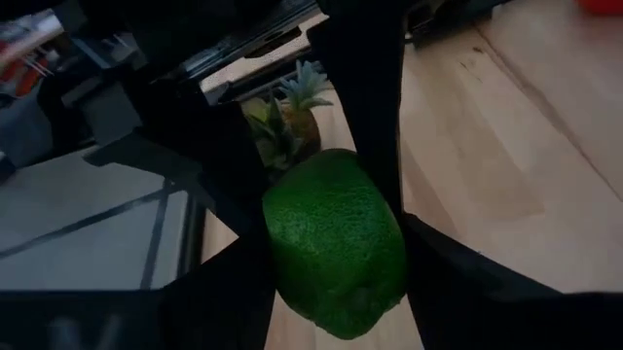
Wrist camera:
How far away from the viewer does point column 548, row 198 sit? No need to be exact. Approximately 10 inches.
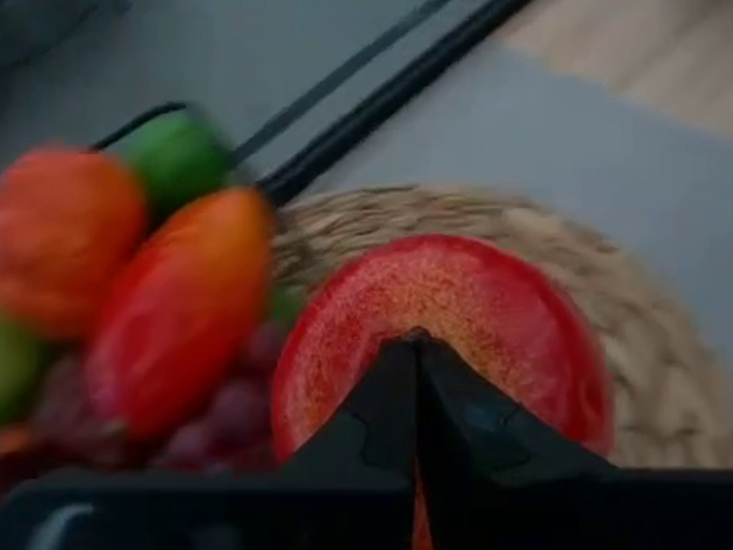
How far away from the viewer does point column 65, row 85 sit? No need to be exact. Approximately 84 inches.
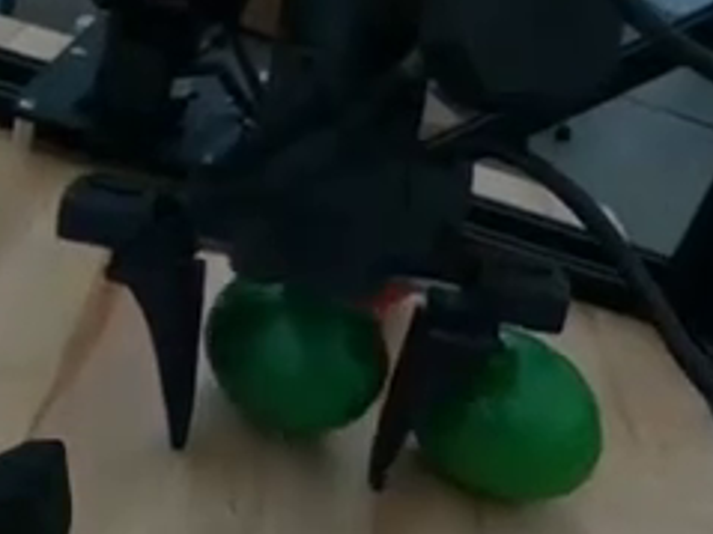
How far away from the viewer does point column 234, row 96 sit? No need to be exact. Approximately 24 inches.
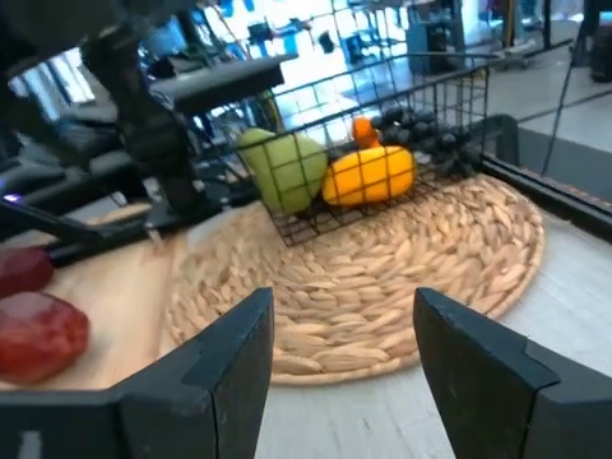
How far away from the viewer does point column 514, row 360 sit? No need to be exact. Approximately 3 inches.
